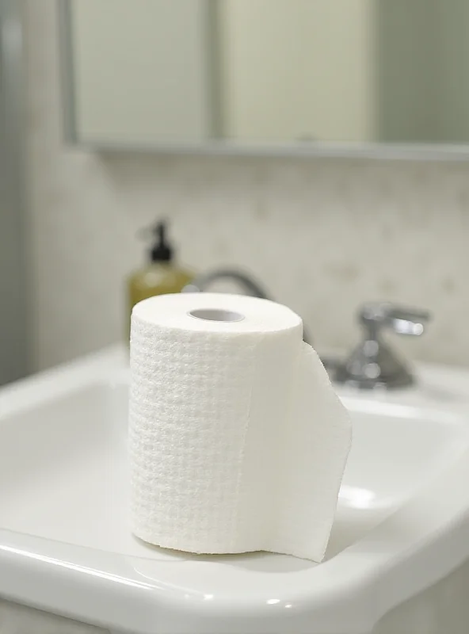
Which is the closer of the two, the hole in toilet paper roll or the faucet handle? hole in toilet paper roll
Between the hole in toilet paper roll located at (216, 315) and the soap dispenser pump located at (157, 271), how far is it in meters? 0.31
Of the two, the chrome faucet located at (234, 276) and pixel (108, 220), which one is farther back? pixel (108, 220)
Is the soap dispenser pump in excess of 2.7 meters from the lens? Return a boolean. false
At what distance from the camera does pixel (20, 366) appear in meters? 1.37
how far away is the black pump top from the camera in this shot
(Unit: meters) 1.20
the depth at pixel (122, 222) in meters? 1.32
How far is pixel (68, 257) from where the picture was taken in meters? 1.36
